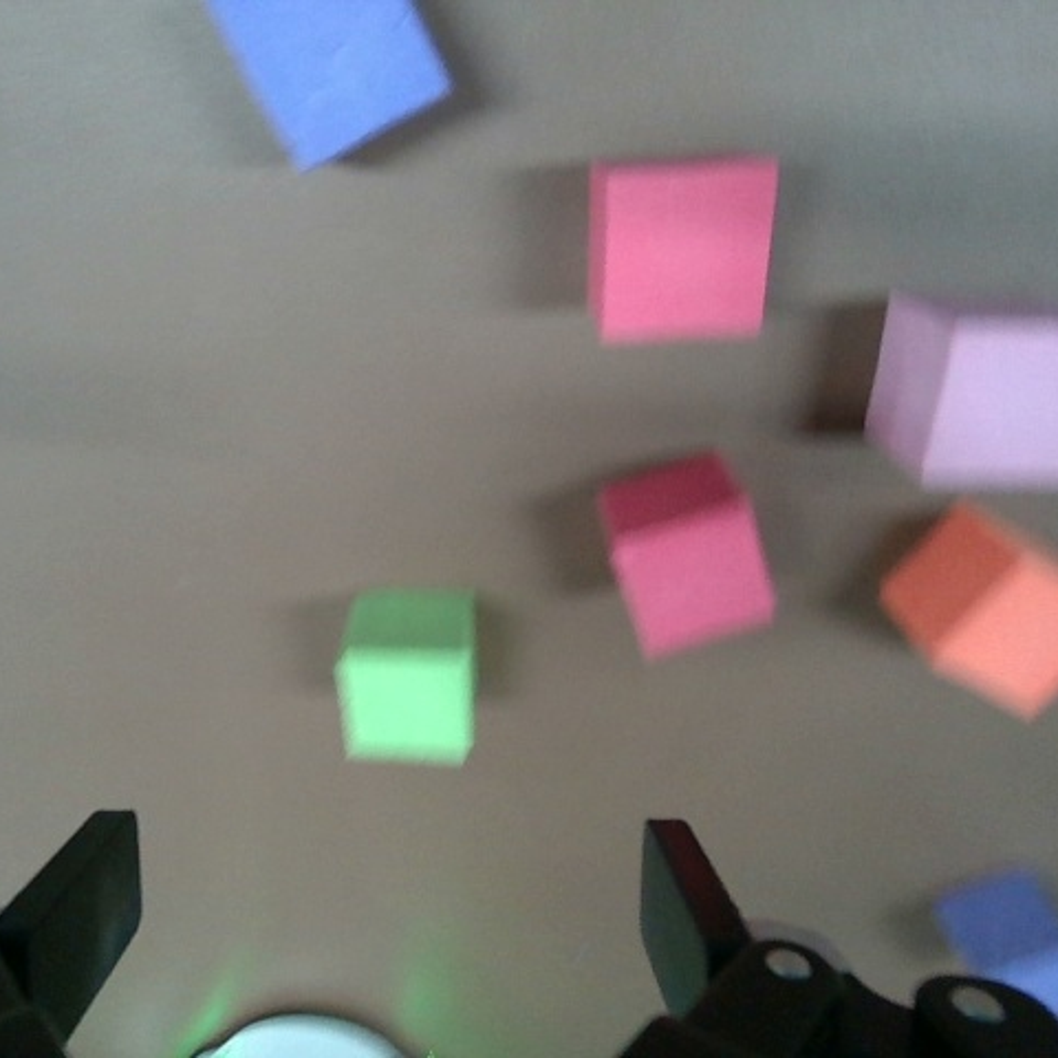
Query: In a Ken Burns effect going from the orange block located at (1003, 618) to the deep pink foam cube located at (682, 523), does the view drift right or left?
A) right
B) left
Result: B
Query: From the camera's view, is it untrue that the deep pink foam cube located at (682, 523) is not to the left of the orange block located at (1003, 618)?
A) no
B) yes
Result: B
